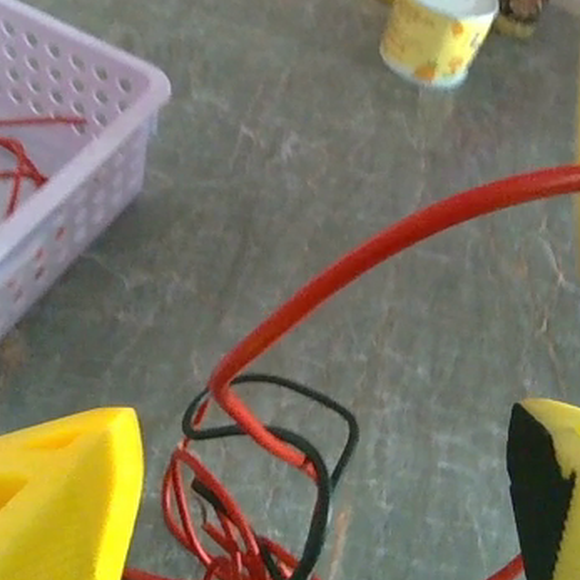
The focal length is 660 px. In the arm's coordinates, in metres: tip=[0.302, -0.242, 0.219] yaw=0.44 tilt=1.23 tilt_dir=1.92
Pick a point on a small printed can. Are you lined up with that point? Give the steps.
Small printed can: at (445, 9)
Going straight down, the gripper lands: below the image
Offset right in the image ≈ 0.120 m
Offset up in the image ≈ 0.378 m
Image right, in the arm's axes = (cos(yaw), sin(yaw)) = (cos(0.44), sin(0.44)) = (0.905, 0.426)
Image up, in the arm's axes = (-sin(yaw), cos(yaw)) = (-0.426, 0.905)
Move = offset right × image right + offset up × image up = 0.120 × (0.905, 0.426) + 0.378 × (-0.426, 0.905) = (-0.052, 0.393) m
Goal = tip + move = (0.302, -0.242) + (-0.052, 0.393) = (0.250, 0.151) m
Distance to move = √((-0.052)² + 0.393²) = 0.396 m
Lined up (within 0.02 m)? 0.396 ≥ 0.02, so no
